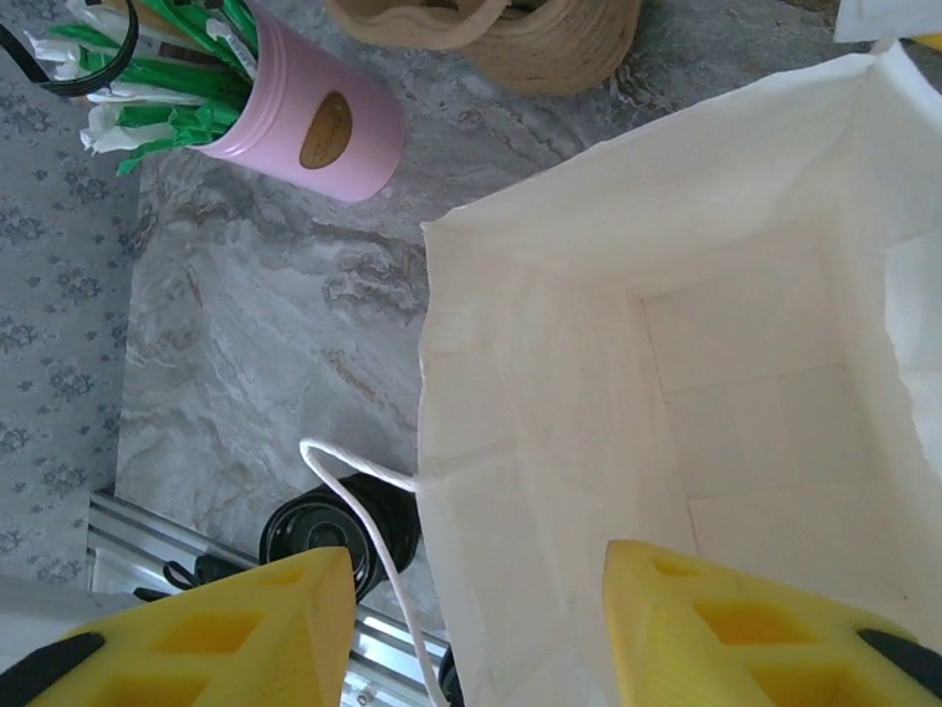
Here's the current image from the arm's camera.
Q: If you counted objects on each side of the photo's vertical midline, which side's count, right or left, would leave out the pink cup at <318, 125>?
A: right
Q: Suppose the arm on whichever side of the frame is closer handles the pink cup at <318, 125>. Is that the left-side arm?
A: yes
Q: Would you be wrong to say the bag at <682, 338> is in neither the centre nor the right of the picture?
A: yes
